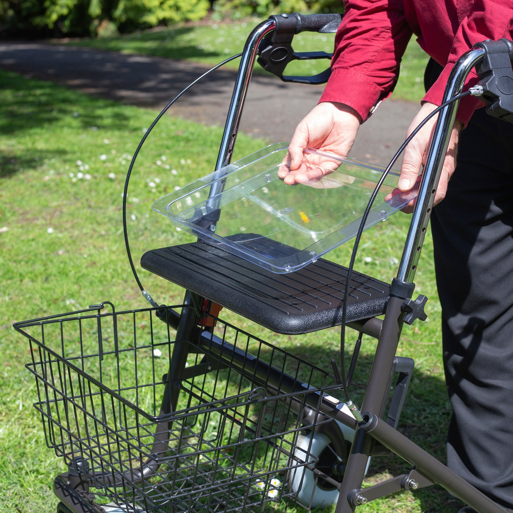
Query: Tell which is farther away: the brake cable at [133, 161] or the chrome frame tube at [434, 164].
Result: the brake cable
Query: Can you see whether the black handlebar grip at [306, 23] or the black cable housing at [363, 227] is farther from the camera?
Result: the black handlebar grip
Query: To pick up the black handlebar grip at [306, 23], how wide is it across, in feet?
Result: 0.1 feet
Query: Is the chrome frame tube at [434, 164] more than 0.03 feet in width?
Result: yes
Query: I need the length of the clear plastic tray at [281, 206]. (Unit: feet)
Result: 1.4 feet
